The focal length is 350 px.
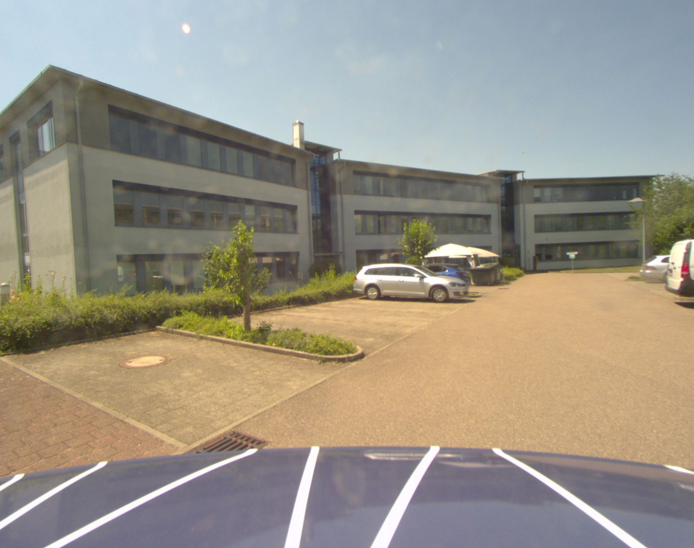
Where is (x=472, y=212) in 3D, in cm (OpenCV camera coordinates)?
(1227, -621, 3658)

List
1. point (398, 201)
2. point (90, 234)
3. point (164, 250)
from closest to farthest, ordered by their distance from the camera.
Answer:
1. point (90, 234)
2. point (164, 250)
3. point (398, 201)

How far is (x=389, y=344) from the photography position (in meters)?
7.37

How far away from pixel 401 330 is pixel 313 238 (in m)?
18.0

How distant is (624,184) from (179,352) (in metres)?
50.3

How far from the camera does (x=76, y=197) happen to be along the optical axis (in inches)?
511

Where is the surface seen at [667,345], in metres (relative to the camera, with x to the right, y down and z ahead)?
(5.57, 1.25, 6.79)

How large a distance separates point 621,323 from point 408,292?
644 cm

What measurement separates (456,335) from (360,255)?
24.3m

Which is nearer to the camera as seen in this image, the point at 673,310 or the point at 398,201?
the point at 673,310

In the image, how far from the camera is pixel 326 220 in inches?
1135

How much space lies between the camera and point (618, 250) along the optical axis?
42.5 metres

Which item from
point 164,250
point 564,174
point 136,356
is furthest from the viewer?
point 564,174

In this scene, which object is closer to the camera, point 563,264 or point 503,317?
point 503,317

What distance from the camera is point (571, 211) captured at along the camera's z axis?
41.1 m

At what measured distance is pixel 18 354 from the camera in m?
5.71

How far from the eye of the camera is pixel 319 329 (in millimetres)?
8995

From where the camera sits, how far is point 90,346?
686 cm

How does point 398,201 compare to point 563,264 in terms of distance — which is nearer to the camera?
point 398,201

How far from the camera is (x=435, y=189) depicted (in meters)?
33.9

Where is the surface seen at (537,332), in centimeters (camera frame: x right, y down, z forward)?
(403, 126, 803)

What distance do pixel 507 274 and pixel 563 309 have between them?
48.4 ft

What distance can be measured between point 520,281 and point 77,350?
22593 millimetres
